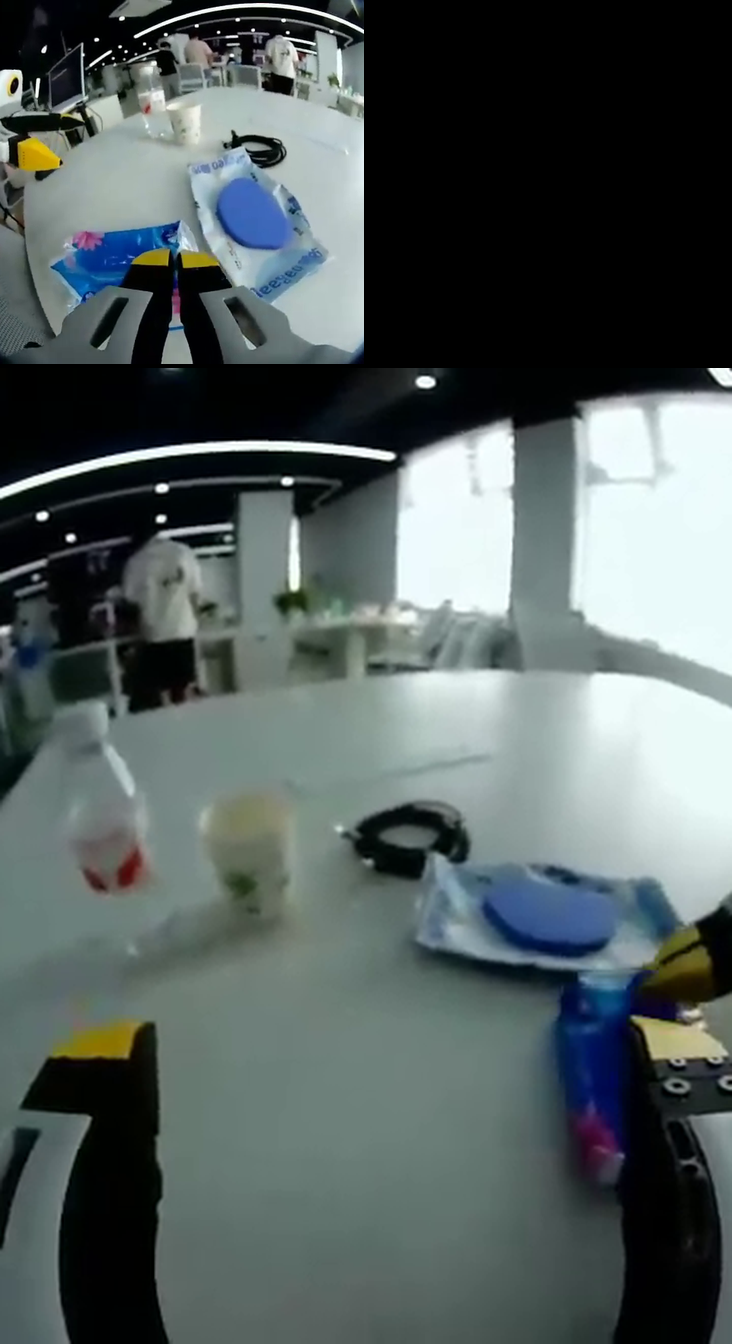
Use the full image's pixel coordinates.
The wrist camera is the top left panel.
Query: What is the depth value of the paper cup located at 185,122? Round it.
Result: Approximately 29 cm.
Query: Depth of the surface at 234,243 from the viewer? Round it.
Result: Approximately 15 cm.
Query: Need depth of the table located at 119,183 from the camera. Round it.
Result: Approximately 26 cm.
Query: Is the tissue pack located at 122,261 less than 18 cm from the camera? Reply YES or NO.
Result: YES.
